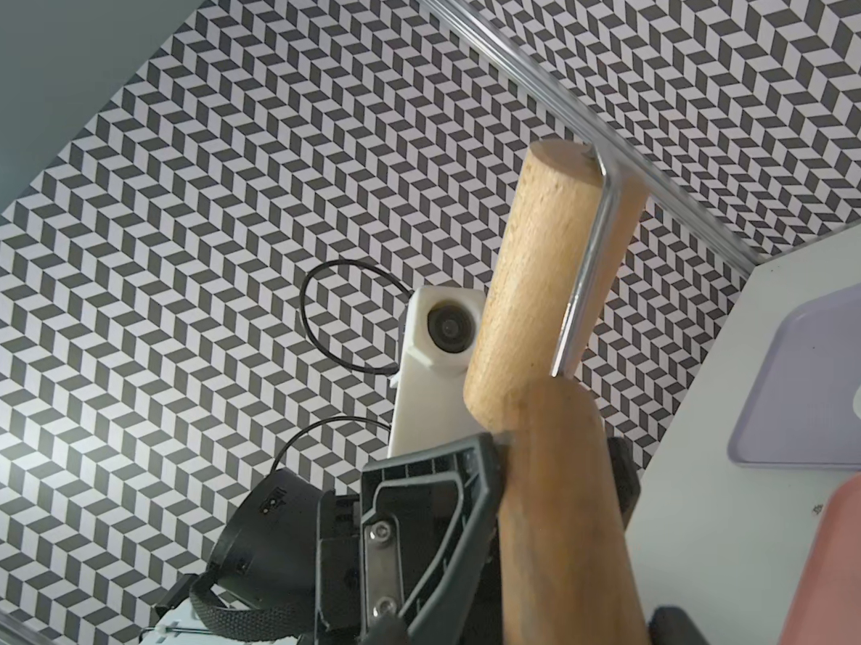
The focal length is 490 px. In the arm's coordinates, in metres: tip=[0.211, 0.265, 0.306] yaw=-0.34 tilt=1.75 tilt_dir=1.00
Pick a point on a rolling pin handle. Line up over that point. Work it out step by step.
Rolling pin handle: at (565, 556)
Spot straight below the gripper: below the image
Error right in the image ≈ 0.018 m
Error up in the image ≈ -0.002 m
Image right, in the arm's axes = (cos(yaw), sin(yaw)) = (cos(-0.34), sin(-0.34)) = (0.943, -0.333)
Image up, in the arm's axes = (-sin(yaw), cos(yaw)) = (0.333, 0.943)
Move = error right * image right + error up * image up = 0.018 * (0.943, -0.333) + (-0.002) * (0.333, 0.943) = (0.016, -0.008) m
Target = tip + move = (0.211, 0.265) + (0.016, -0.008) = (0.227, 0.257) m
Distance to move = sqrt(0.016^2 + (-0.008)^2) = 0.018 m
Lined up before the move (within 0.02 m)? 0.018 < 0.02, so yes
